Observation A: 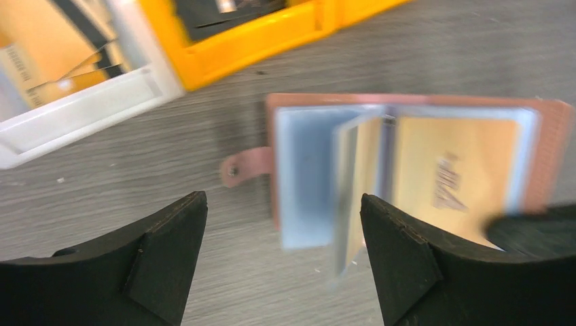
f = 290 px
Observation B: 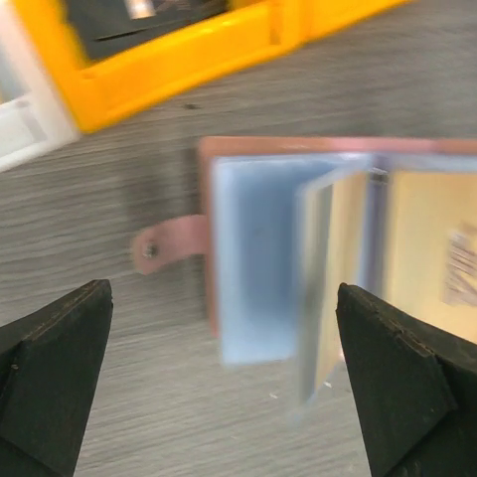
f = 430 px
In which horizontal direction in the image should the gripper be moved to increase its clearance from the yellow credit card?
left

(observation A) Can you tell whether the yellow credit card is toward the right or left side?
right

